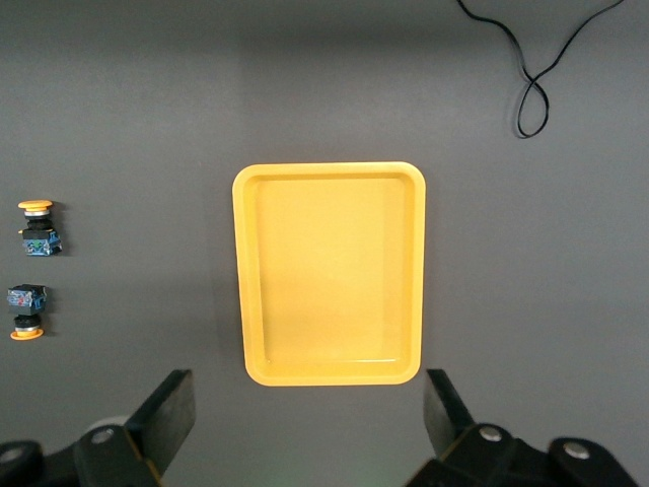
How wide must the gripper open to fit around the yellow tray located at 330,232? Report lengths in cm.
26.4cm
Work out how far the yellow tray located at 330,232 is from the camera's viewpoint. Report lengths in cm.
57.8cm
